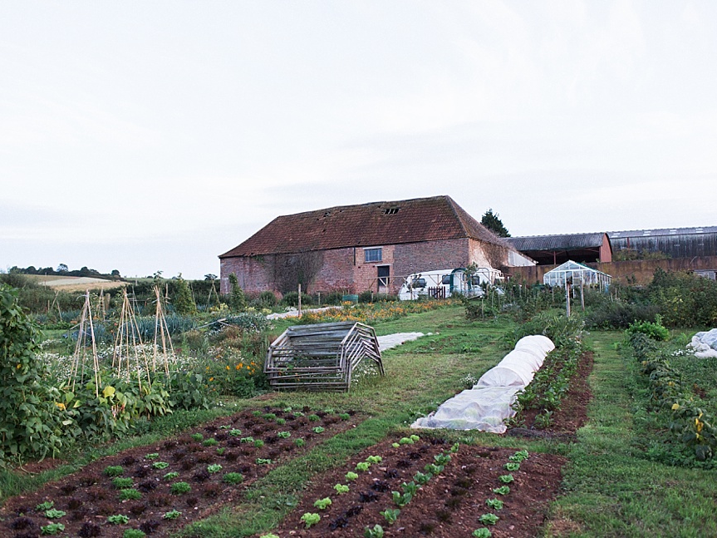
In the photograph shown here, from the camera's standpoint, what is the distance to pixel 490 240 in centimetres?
3381

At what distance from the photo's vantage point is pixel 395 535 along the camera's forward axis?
3591 millimetres

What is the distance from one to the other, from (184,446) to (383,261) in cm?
2787

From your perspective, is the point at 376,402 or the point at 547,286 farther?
the point at 547,286

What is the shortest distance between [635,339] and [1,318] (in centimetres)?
1097

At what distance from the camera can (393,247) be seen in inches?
1295

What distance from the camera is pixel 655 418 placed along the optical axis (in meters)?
6.09

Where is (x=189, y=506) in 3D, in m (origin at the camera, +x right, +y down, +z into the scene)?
(-1.21, 1.69, 4.21)

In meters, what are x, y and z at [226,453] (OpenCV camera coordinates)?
(-1.19, 1.66, 5.32)

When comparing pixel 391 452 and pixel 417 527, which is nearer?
pixel 417 527

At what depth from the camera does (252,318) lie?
15389mm

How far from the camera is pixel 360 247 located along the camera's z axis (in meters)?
33.9

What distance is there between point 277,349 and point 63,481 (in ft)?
13.7

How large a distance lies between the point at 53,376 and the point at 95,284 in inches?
1171

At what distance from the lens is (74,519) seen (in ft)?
13.0

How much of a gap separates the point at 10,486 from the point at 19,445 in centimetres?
53

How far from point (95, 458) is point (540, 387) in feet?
17.3

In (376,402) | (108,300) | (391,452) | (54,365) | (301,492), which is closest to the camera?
(301,492)

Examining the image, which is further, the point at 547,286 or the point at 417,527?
the point at 547,286

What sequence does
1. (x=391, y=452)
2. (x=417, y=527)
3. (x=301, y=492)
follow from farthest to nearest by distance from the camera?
(x=391, y=452), (x=301, y=492), (x=417, y=527)

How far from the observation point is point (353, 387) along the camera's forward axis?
27.5 ft

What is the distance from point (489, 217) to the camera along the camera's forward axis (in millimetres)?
53193

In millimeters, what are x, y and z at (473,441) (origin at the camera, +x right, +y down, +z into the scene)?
(1081, 1623, 5565)
